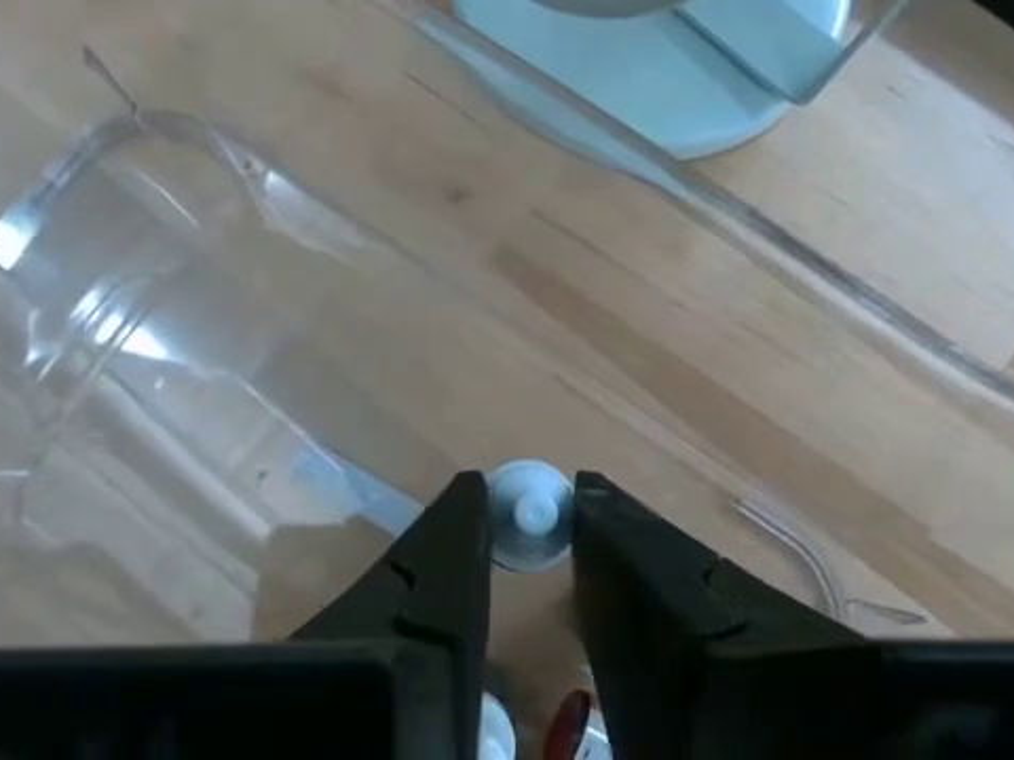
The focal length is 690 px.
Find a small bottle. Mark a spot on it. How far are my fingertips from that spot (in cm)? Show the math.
Where the fingertips would meet: at (537, 499), depth: about 10.9 cm
Small bottle: at (527, 514), depth: about 10.5 cm
Ahead = object depth - fingertip depth = 10.5 - 10.9 = -0.4 cm
Right of the fingertips: about -0.2 cm
Down from the fingertips: about 0.2 cm
Distance = sqrt(ahead^2 + right^2 + down^2) = sqrt((-0.4)^2 + (-0.2)^2 + 0.2^2) = 0.5 cm
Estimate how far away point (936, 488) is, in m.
0.159
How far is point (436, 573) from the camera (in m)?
0.071
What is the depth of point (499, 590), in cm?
15.8
